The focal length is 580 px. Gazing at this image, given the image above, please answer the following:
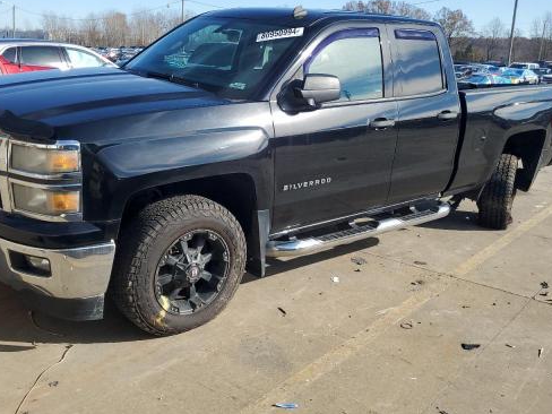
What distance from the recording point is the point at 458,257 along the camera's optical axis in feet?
17.8

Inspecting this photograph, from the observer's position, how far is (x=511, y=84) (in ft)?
19.7

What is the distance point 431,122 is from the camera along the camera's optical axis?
4734 millimetres

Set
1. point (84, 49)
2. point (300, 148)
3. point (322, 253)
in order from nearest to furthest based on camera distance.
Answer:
point (300, 148) < point (322, 253) < point (84, 49)

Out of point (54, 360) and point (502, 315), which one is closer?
point (54, 360)

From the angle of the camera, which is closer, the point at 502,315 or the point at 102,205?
the point at 102,205

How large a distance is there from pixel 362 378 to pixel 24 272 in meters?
1.94

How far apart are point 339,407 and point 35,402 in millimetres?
1550

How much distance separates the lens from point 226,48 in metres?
4.15

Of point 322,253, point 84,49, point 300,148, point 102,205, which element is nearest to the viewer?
point 102,205

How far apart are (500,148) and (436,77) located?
120 centimetres

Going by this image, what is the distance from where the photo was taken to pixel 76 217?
2.95m

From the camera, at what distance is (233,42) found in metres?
4.16

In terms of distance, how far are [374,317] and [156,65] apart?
2.45m

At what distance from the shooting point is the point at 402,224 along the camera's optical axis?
15.6ft

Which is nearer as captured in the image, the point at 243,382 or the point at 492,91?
the point at 243,382

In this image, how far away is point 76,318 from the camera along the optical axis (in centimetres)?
311

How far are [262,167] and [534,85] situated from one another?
12.4 feet

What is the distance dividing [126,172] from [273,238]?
1358mm

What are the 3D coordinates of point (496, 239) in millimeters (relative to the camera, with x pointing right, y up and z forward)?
(2263, -331, 6028)

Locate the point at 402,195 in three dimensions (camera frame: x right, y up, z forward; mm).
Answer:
(1041, 99, 4812)

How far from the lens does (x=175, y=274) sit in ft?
11.3

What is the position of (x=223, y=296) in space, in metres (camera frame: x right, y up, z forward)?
(-0.34, -0.58, 3.70)
